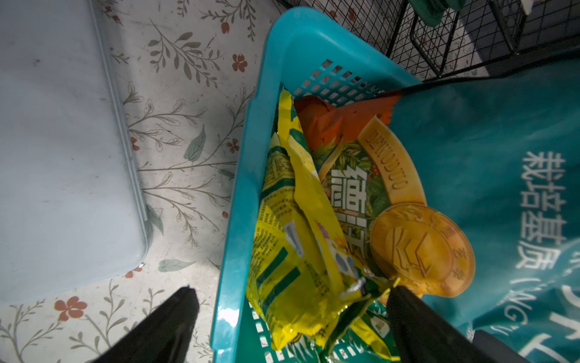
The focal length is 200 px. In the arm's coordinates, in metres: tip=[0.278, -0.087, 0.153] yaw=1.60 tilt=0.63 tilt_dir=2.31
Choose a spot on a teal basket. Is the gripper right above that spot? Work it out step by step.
Teal basket: pixel (317, 59)
Going straight down, the gripper lands at: (267, 270)
Error right in the picture ≈ 0.052 m
Error up in the picture ≈ 0.131 m
Picture right, in the arm's axes = (cos(yaw), sin(yaw)) = (cos(1.60), sin(1.60)) = (-0.029, 1.000)
Picture up, in the arm's axes = (-sin(yaw), cos(yaw)) = (-1.000, -0.029)
Move = error right × picture right + error up × picture up = 0.052 × (-0.029, 1.000) + 0.131 × (-1.000, -0.029) = (-0.133, 0.048) m
New position = tip + move = (0.278, -0.087) + (-0.133, 0.048) = (0.145, -0.039) m
Length of the move = √((-0.133)² + 0.048²) = 0.141 m
Lined up (within 0.02 m)? 0.141 ≥ 0.02, so no
